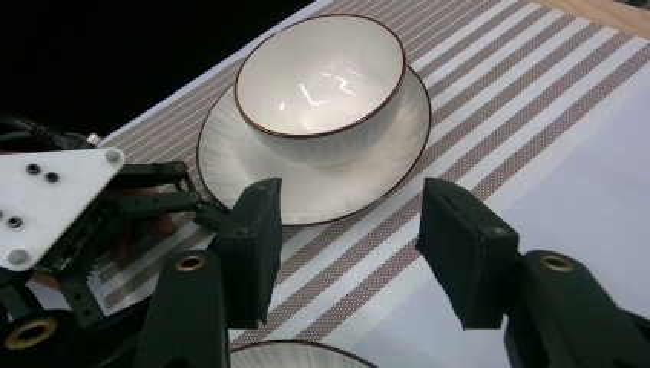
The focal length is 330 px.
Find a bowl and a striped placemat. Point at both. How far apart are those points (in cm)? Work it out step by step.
Bowl: at (319, 80), depth ≈ 26.5 cm
Striped placemat: at (531, 72), depth ≈ 27.0 cm
Offset in the image plane ≈ 17.3 cm
Depth offset = 27.0 - 26.5 = 0.5 cm
Straight-line distance = √(offset in the image plane² + depth offset²) = √(17.3² + 0.5²) = 17.3 cm
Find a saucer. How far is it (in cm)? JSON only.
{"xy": [325, 192], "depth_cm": 24.2}
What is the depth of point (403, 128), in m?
0.248
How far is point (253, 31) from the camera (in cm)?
40.6
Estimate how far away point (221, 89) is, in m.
0.346
